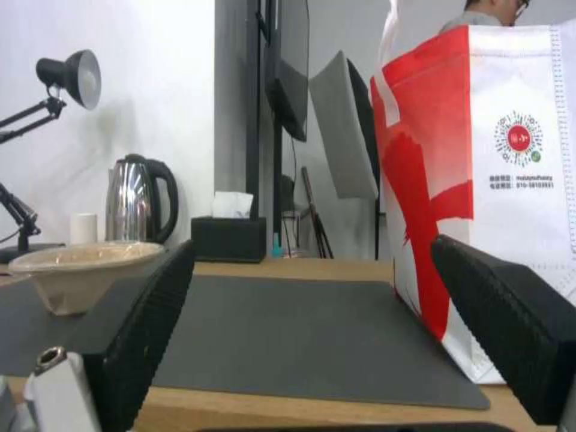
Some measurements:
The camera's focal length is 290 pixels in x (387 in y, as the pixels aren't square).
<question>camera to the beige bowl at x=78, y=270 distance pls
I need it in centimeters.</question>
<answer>39.2 centimetres.</answer>
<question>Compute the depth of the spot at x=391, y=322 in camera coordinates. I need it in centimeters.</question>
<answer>44.0 centimetres.</answer>
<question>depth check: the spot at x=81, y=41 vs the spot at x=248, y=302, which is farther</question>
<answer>The spot at x=81, y=41.</answer>
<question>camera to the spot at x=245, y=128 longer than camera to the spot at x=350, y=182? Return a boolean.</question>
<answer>False</answer>
